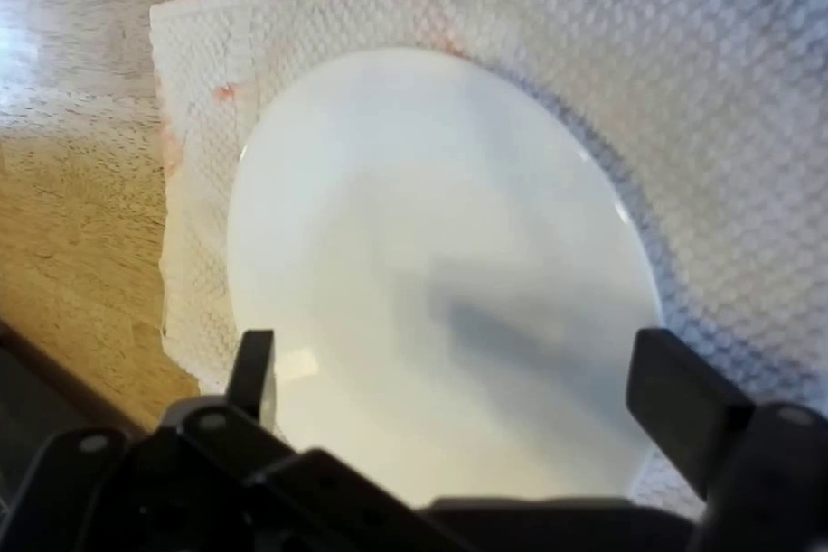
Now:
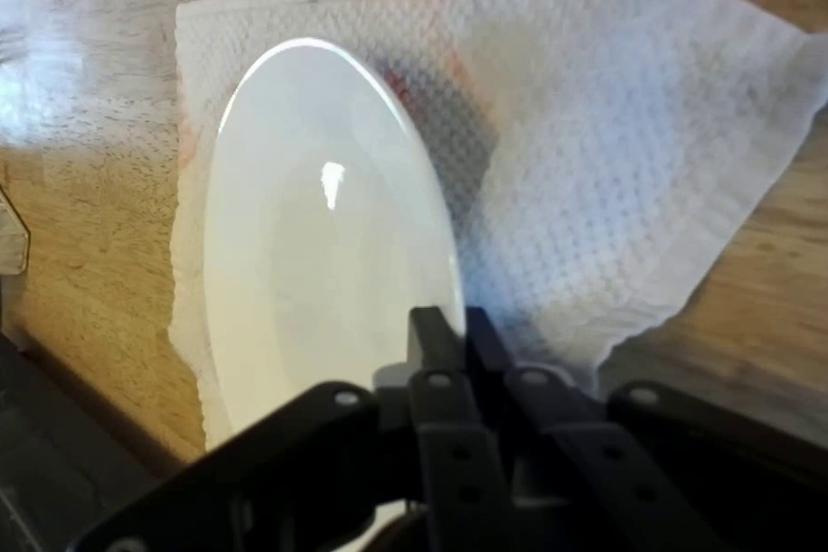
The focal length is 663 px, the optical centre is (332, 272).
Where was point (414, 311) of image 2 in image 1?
moved
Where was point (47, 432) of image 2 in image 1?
[28, 422]
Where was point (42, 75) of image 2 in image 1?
out of view
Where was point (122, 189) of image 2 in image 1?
[88, 182]
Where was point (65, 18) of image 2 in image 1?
[16, 6]
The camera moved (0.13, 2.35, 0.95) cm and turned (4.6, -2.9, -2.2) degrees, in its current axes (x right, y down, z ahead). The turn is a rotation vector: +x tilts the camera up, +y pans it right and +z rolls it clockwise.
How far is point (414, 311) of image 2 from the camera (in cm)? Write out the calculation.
Same point in image 1: it moved, so can't triangulate
Depth ≈ 16.9 cm
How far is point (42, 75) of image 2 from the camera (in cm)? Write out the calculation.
Same point in image 1: out of view, so can't triangulate
Depth ≈ 45.5 cm
